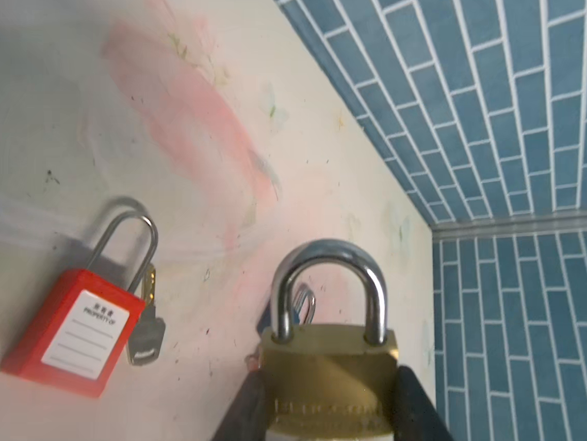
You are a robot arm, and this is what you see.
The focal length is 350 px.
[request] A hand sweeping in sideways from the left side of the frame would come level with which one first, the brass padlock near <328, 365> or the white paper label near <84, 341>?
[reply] the white paper label
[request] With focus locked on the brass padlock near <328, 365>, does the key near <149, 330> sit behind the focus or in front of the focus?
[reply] behind the focus
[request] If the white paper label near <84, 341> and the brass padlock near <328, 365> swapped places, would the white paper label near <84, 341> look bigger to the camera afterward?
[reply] yes
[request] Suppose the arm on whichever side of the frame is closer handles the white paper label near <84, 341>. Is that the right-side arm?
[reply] no
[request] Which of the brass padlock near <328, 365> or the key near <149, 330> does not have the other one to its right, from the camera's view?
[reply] the brass padlock
